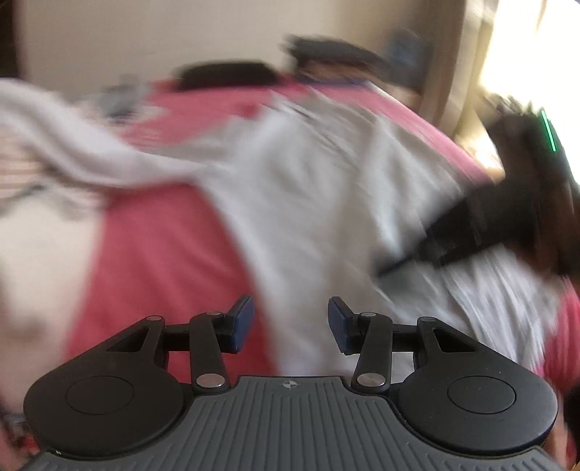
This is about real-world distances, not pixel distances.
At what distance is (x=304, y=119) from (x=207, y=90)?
299 mm

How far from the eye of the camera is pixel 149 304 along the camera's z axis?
0.694 ft

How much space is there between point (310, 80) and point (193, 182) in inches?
20.83

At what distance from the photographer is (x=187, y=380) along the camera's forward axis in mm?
173

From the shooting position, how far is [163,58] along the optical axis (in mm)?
1105

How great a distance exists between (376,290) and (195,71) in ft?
2.374

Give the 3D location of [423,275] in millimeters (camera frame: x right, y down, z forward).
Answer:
(145, 43, 274)

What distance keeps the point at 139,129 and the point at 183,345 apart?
0.495 meters

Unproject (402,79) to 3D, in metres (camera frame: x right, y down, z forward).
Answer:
(0.672, -0.967, 1.358)

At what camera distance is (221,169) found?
0.338 meters

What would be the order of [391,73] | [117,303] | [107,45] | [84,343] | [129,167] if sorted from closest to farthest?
[84,343] → [117,303] → [129,167] → [107,45] → [391,73]

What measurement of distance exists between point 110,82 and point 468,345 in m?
1.721

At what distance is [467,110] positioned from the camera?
57.37 inches

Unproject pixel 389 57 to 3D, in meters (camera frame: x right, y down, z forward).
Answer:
(0.605, -1.126, 1.344)

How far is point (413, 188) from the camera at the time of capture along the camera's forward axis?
37.8cm

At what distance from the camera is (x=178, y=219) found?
0.283 meters

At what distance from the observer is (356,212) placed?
1.084 feet

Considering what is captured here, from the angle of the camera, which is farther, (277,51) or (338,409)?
(277,51)

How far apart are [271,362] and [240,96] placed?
1.932ft

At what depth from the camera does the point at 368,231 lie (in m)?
0.311

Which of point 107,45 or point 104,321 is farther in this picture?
point 107,45

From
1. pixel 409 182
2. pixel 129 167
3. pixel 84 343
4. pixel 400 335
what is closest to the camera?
pixel 400 335
